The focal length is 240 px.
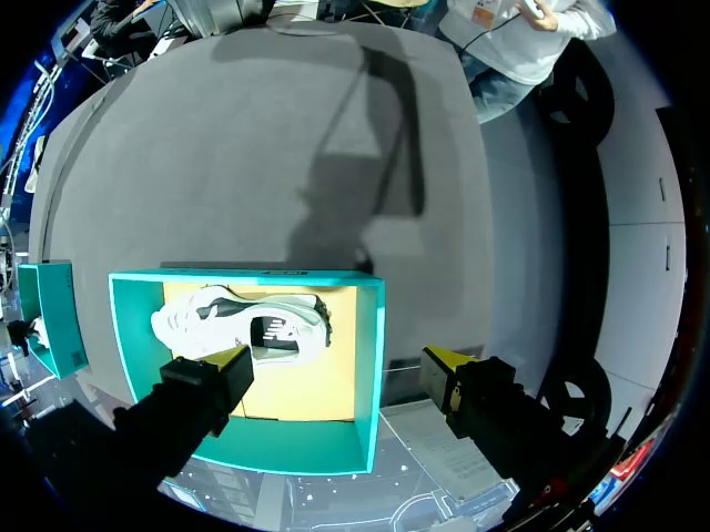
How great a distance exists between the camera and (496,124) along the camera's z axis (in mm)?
1173

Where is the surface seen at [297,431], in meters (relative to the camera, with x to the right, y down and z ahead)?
(-0.089, 0.301, 0.340)

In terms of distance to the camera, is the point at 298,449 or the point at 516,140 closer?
the point at 298,449

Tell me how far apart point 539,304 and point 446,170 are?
150.8 centimetres

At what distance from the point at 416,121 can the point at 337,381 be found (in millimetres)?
504

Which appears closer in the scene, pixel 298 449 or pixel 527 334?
pixel 298 449

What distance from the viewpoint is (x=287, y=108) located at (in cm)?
34.8

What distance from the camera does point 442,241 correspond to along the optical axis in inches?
15.40

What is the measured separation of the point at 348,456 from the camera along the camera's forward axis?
0.285 metres

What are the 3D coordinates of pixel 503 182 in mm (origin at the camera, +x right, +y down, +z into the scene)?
(990, -527, 1182)

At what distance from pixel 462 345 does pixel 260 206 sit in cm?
45.1

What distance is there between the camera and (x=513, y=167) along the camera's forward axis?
1189 mm

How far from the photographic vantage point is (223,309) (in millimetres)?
275

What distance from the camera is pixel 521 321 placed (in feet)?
3.957

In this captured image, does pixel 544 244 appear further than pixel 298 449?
Yes

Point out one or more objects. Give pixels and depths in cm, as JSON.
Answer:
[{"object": "grey shoe", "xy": [239, 321], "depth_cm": 25.9}]

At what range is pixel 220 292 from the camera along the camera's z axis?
31.6cm

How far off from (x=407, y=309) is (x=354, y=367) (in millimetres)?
136
